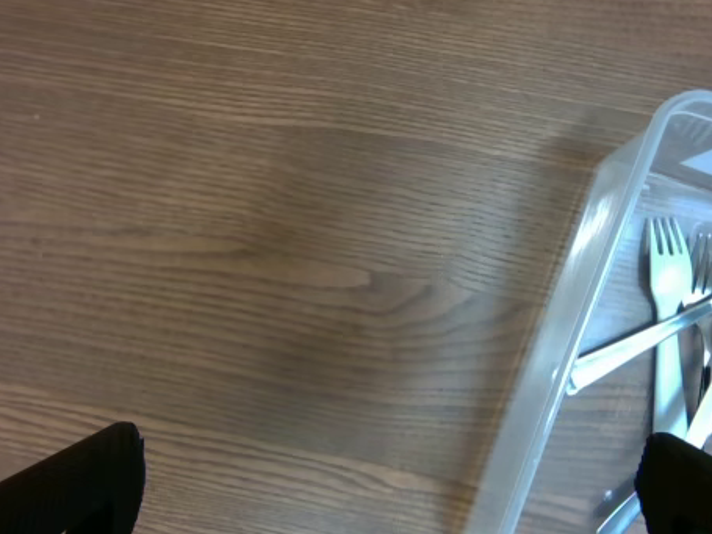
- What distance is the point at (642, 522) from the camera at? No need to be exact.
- Roughly 32 centimetres
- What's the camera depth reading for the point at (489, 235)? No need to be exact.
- Roughly 32 centimetres
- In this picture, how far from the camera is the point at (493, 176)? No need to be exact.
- Roughly 32 centimetres
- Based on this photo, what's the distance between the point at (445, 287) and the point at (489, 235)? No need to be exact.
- Roughly 4 centimetres
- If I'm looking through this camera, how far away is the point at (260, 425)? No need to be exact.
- Roughly 34 centimetres
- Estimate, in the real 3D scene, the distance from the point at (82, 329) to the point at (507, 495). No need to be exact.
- Roughly 30 centimetres
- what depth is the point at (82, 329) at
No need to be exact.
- Roughly 35 centimetres
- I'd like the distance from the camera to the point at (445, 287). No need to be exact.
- Roughly 33 centimetres
